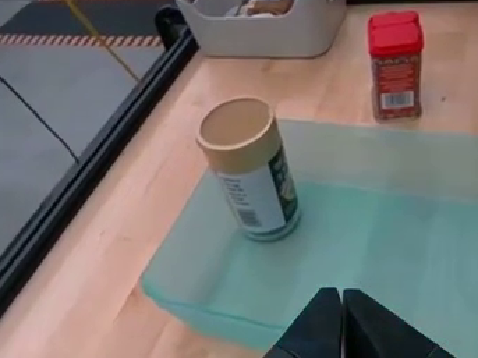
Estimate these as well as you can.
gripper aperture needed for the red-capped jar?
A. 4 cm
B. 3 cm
A

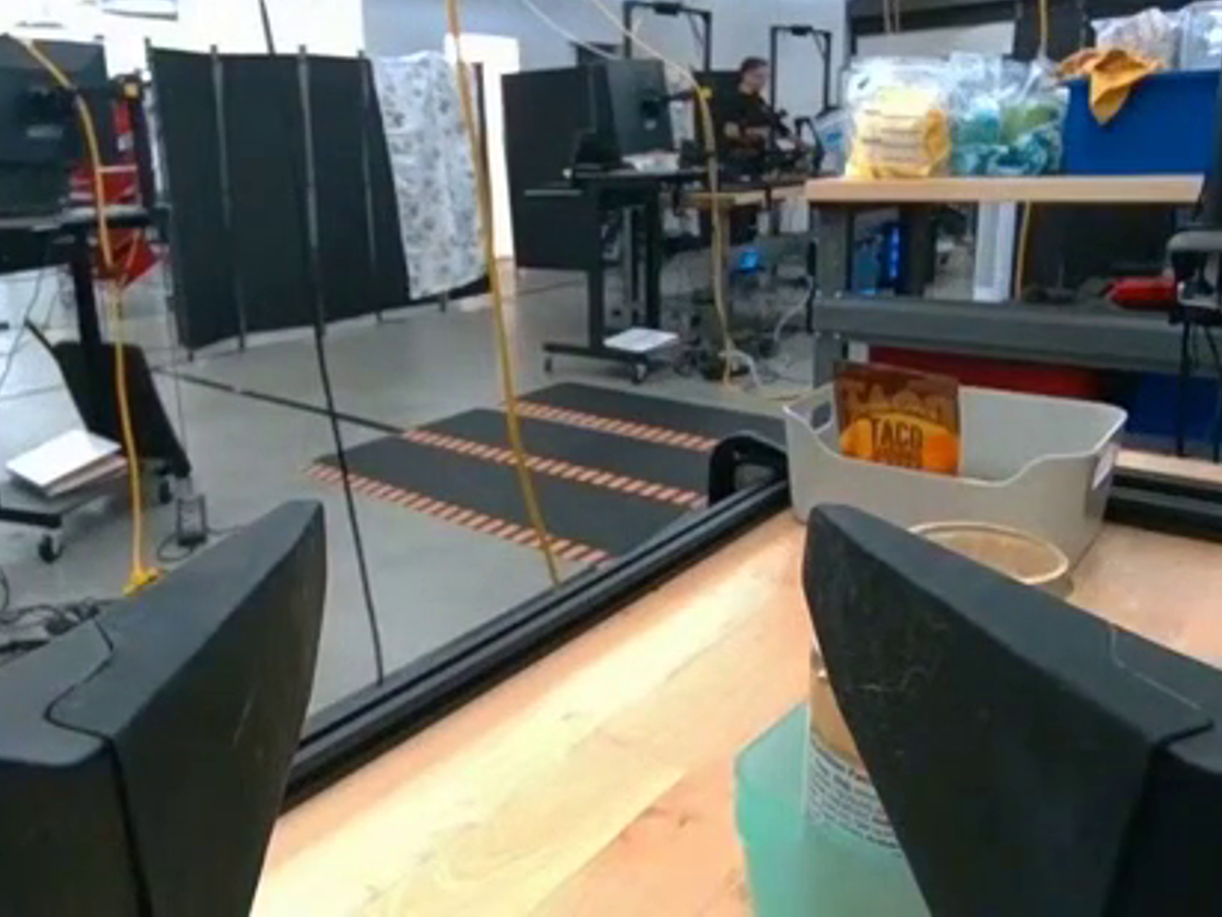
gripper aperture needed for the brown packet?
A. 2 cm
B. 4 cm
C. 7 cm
C

